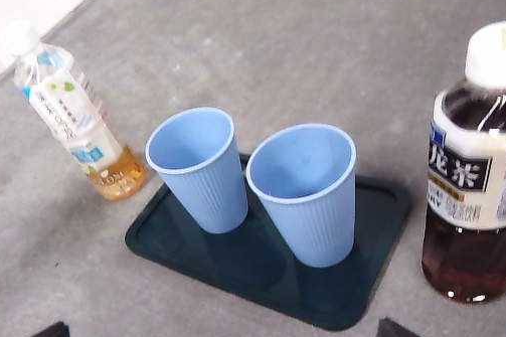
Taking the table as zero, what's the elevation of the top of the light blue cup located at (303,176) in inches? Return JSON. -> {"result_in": 4}
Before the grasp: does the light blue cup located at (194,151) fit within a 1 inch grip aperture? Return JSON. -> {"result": false}
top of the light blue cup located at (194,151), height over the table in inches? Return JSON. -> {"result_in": 4}
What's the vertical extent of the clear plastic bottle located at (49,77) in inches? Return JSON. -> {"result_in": 8}
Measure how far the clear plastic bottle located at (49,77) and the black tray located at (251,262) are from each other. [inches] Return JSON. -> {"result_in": 10}
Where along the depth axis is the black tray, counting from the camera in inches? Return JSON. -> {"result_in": 17}
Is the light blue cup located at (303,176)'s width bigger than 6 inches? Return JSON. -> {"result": false}
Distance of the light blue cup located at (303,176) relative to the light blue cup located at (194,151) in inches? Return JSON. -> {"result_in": 5}
